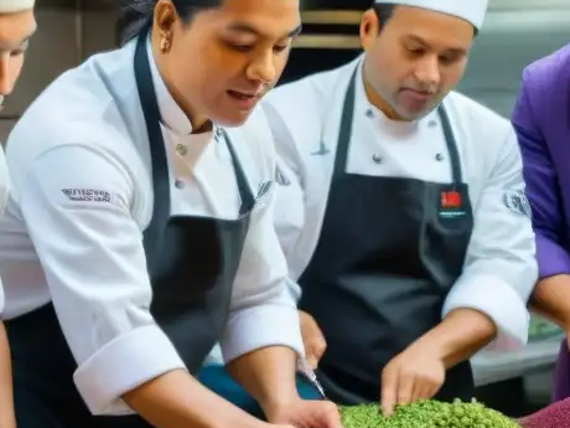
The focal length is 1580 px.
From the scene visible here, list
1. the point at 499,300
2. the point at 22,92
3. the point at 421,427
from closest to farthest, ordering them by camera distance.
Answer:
1. the point at 421,427
2. the point at 499,300
3. the point at 22,92

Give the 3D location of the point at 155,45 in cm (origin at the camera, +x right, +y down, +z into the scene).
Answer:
(-19, -25, 234)

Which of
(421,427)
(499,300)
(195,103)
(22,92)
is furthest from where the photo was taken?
(22,92)

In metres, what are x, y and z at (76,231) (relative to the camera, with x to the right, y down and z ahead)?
(-0.28, 0.02, 2.09)

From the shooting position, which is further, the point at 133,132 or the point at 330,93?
the point at 330,93

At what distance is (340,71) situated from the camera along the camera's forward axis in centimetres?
316

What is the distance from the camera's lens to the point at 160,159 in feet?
7.54

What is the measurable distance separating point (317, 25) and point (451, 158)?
162cm

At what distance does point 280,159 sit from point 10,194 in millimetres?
815

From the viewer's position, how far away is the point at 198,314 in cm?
237

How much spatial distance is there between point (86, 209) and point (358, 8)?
279 cm

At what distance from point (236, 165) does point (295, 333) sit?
0.89ft

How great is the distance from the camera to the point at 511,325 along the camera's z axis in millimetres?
2882

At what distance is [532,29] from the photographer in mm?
4787

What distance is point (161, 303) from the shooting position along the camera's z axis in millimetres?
2350

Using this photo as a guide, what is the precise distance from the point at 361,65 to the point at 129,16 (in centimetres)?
64

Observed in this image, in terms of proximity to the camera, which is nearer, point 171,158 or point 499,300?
point 171,158

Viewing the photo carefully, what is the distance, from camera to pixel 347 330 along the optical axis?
117 inches

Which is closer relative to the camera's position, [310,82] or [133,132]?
[133,132]

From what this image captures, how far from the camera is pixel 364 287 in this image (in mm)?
2957

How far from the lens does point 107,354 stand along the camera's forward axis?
2.02 meters

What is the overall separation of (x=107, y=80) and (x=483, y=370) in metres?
1.93

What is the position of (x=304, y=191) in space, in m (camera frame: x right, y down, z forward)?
(0.04, -0.04, 2.99)
